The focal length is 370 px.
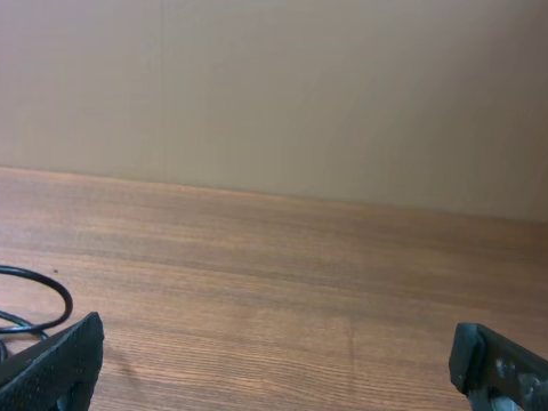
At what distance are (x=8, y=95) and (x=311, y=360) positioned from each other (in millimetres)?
629

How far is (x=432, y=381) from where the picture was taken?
0.310 m

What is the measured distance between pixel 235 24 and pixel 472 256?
18.45 inches

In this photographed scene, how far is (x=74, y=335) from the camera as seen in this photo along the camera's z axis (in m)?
0.083

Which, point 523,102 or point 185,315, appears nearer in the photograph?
point 185,315

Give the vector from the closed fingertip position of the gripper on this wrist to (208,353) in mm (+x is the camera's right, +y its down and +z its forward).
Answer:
(-59, 93, 227)

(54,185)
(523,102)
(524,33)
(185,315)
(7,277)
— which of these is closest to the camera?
(185,315)

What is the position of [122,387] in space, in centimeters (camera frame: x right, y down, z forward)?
(-11.6, 14.0, 28.5)

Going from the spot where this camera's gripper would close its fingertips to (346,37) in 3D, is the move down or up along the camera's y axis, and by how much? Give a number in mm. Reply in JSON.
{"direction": "up", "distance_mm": 278}

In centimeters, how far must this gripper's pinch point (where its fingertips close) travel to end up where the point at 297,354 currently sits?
25.2

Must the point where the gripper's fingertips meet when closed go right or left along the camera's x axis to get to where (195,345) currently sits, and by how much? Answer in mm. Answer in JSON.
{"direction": "left", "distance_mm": 71}

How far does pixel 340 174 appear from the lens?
0.621 metres

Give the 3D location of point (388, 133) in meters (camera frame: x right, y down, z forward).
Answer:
(0.183, -0.116, 0.585)

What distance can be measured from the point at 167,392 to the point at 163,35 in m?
0.482

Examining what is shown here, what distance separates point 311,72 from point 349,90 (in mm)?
65

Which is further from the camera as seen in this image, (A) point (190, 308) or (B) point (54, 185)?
(B) point (54, 185)

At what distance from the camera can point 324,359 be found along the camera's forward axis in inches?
12.79

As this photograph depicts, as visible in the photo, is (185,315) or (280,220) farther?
(280,220)

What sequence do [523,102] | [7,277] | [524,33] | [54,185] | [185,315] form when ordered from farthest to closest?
[54,185] → [523,102] → [524,33] → [7,277] → [185,315]

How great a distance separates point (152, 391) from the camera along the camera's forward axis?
285 mm

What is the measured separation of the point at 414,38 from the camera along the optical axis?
1.718 feet

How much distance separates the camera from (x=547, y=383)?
64mm

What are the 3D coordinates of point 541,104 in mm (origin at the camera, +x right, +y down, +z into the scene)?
(408, -154, 548)

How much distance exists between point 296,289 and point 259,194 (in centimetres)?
25.3

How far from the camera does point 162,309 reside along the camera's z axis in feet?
1.200

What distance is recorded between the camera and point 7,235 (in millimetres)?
463

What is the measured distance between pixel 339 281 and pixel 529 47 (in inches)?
17.18
